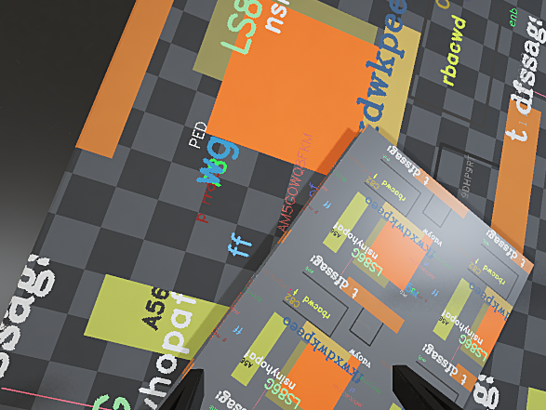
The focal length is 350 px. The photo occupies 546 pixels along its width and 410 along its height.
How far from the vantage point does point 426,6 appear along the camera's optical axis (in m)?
0.26

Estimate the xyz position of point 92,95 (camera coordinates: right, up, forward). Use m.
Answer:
(-0.414, 0.251, 0.805)

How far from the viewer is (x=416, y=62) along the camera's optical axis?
0.25 meters

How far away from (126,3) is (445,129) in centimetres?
88.8

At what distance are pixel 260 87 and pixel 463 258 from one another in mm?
166

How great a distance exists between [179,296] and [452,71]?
0.24 metres

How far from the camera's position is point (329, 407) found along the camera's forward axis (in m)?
0.19

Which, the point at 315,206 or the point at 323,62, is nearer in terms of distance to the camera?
the point at 315,206

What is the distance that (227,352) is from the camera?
0.596 ft

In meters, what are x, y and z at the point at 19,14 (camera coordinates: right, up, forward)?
(-0.574, 0.431, 0.793)

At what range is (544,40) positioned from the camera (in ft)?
0.93

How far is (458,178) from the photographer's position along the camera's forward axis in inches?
9.58

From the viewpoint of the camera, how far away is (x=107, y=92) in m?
0.20

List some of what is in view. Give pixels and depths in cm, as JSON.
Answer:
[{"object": "book", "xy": [360, 304], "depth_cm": 20.3}]

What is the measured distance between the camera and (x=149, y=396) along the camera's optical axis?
0.18 meters

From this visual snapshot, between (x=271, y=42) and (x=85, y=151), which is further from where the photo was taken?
(x=271, y=42)

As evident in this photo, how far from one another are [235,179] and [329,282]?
0.262 ft
